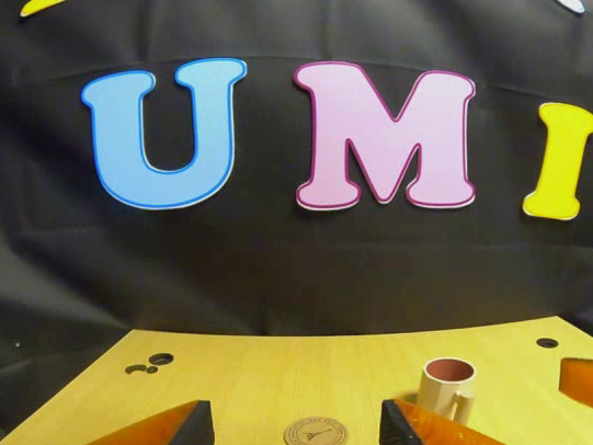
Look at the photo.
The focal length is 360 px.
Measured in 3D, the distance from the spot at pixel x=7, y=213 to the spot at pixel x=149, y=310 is 41.8 cm.
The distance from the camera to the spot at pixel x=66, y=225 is 62.0 cm.
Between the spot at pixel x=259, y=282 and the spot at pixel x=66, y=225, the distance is 43.3 cm.
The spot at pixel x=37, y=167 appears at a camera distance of 59.3 cm.
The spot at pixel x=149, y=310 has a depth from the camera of 69.9 cm.
